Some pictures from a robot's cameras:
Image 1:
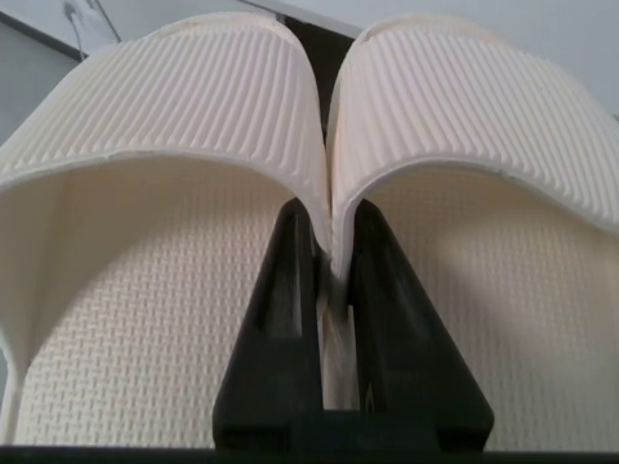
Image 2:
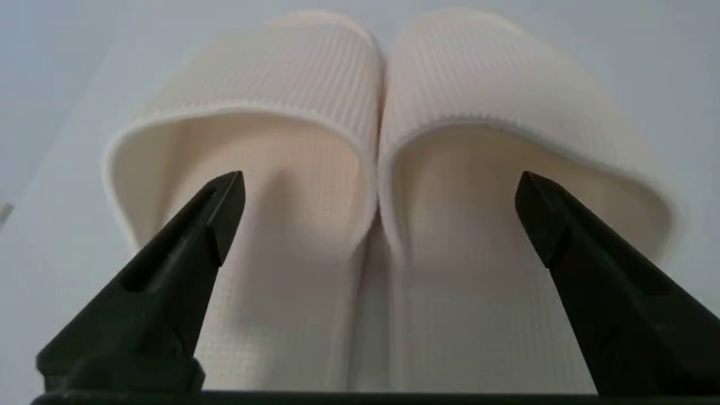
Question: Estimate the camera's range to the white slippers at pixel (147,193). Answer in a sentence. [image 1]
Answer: That's 198 mm.

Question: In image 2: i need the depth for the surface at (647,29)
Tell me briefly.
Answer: Maybe 217 mm.

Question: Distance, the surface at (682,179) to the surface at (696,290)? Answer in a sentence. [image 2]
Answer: I get 59 mm.

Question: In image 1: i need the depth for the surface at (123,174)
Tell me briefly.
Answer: About 191 mm from the camera.

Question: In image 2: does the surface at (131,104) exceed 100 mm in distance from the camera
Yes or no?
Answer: Yes

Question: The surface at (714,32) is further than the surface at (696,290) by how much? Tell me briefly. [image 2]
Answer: Estimated 60 mm.

